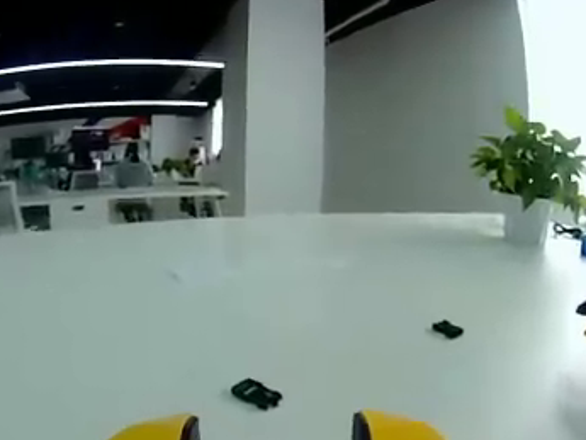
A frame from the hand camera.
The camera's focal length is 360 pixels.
Estimate depth: the white table at [45, 333]. A rough figure will do. Reply in plain English.
=> Along the camera's viewing axis, the white table at [45, 333] is 1 ft out.
Estimate depth: the surface at [296, 218]. A rough figure will do. Reply in plain English.
=> Along the camera's viewing axis, the surface at [296, 218] is 4 ft out.
Estimate depth: the surface at [202, 75]. A rough figure will do. Reply in plain English.
=> Along the camera's viewing axis, the surface at [202, 75] is 17 ft out.
Estimate depth: the surface at [530, 238]. A rough figure will do. Reply in plain English.
=> Along the camera's viewing axis, the surface at [530, 238] is 3 ft out.
Estimate depth: the surface at [36, 180]. A rough figure will do. Reply in plain English.
=> Along the camera's viewing axis, the surface at [36, 180] is 12 ft out.
Estimate depth: the surface at [158, 150]. A rough figure will do. Reply in plain English.
=> Along the camera's viewing axis, the surface at [158, 150] is 17 ft out.
